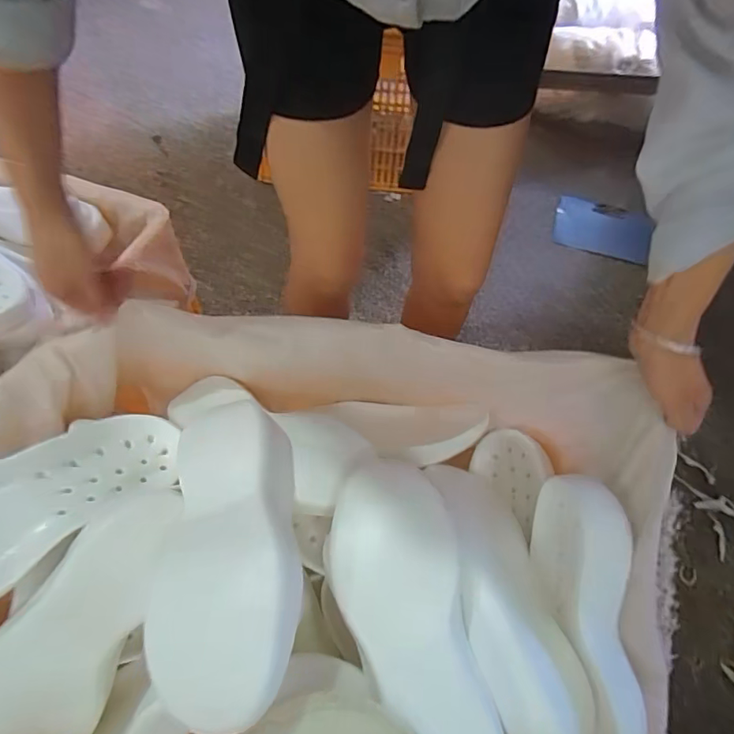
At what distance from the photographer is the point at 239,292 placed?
3.950 feet

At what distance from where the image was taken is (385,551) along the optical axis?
1.310 ft

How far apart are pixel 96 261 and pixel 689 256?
50.7 cm

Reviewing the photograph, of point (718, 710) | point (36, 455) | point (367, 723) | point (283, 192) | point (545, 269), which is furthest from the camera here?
point (545, 269)

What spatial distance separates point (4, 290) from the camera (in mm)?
574

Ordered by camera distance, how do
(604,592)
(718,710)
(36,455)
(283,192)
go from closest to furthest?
1. (604,592)
2. (36,455)
3. (283,192)
4. (718,710)

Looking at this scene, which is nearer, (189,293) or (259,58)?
(259,58)

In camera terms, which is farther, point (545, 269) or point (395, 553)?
point (545, 269)

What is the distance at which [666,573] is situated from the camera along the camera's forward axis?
409 millimetres

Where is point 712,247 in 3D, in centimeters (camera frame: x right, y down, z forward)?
(25.2, -8.5, 34.7)

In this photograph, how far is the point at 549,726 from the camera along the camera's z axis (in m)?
0.348

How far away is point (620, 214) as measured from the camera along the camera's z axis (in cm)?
145.1

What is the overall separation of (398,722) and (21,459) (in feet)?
1.371

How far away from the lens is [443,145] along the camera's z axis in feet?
1.799

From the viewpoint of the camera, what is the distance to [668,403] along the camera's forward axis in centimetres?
38.9

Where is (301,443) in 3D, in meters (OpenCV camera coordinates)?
(-0.067, 0.085, 0.506)

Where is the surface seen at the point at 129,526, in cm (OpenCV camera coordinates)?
(-23.9, 16.5, 48.0)

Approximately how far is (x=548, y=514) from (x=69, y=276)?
51.1 cm

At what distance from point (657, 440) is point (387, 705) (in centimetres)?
32.4

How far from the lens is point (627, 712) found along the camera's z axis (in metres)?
0.363

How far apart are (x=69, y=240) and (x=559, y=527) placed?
0.527 meters

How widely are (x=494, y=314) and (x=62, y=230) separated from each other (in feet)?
3.210

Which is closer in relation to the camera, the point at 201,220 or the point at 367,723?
the point at 367,723
